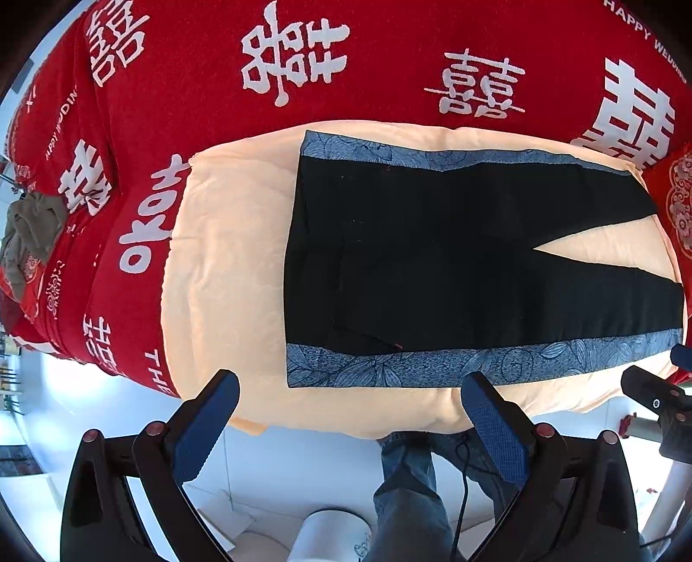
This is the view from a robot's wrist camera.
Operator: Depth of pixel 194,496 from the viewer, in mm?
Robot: 678 mm.
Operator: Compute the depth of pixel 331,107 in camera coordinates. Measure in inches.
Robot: 15.4 in.
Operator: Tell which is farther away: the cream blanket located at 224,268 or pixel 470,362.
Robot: The cream blanket located at 224,268.
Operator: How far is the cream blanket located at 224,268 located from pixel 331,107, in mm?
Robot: 333 mm.
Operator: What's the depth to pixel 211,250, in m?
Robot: 0.361 m.
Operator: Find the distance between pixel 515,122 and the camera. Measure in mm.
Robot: 351 mm.
